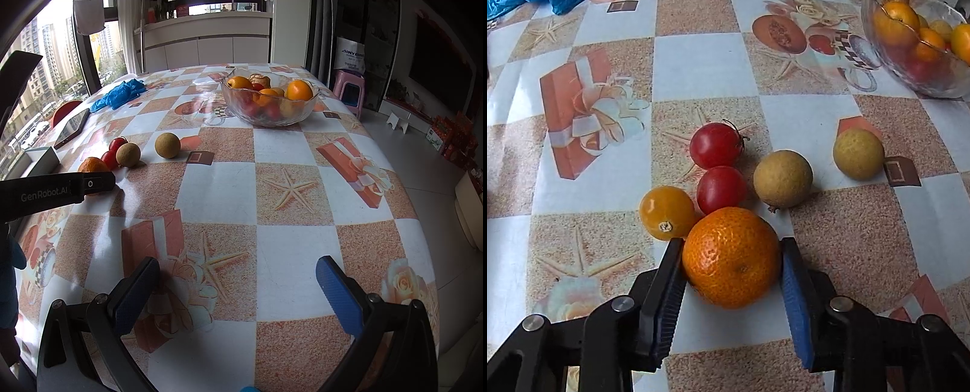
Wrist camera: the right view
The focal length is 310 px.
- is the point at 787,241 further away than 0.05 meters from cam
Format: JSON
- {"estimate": true}
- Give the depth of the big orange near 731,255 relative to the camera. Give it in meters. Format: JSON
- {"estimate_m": 0.102}
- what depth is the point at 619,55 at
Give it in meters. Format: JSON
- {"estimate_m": 0.183}
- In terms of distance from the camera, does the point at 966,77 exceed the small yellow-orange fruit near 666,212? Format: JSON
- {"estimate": true}
